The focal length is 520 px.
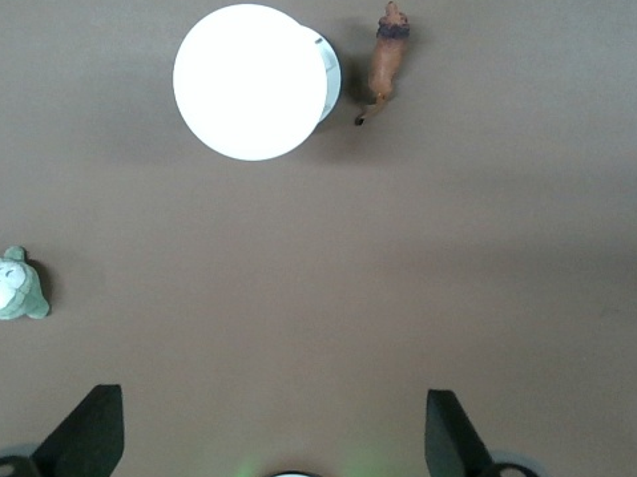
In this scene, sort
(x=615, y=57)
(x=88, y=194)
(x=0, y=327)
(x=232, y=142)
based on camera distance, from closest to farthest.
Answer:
(x=232, y=142)
(x=615, y=57)
(x=88, y=194)
(x=0, y=327)

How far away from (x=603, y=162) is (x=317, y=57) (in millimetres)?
400

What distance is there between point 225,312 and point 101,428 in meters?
0.548

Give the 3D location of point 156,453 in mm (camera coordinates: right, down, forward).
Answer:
(-235, 311, 745)

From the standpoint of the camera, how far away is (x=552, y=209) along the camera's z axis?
24.42 inches

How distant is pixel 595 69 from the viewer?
0.577 meters

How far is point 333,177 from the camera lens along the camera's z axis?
2.051 feet

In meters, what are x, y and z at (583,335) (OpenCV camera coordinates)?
(0.335, 0.123, 0.661)

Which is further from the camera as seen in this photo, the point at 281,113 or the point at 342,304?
the point at 342,304

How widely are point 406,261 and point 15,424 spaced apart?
2.010 ft

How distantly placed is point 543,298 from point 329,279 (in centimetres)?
26.9

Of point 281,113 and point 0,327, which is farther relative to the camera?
point 0,327

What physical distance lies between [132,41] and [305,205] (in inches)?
11.09

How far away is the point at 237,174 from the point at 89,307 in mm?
277

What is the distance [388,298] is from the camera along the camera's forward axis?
66.1cm

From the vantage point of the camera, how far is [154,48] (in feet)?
1.953

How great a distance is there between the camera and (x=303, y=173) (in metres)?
0.626

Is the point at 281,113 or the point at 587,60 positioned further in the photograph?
the point at 587,60

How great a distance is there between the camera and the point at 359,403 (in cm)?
70.3

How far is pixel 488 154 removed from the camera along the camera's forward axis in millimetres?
608

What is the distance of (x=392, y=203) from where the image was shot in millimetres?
629

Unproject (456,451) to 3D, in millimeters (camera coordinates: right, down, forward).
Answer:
(31, 49, 119)

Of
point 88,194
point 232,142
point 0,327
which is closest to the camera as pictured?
point 232,142
